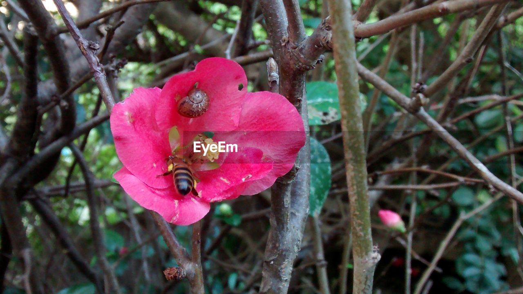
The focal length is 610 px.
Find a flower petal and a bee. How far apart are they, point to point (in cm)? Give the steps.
Flower petal: pixel (270, 134), depth ~ 14.5 cm
Bee: pixel (181, 176), depth ~ 14.0 cm
Gap across the image ~ 2.3 cm
Depth gap = 14.5 - 14.0 = 0.5 cm
Distance = sqrt(gap across the image**2 + depth gap**2) = sqrt(2.3**2 + 0.5**2) = 2.4 cm
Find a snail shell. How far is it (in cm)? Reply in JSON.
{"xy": [193, 103], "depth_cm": 14.7}
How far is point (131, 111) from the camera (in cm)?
13.7
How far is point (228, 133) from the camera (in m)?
0.153
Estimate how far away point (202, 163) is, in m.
0.156
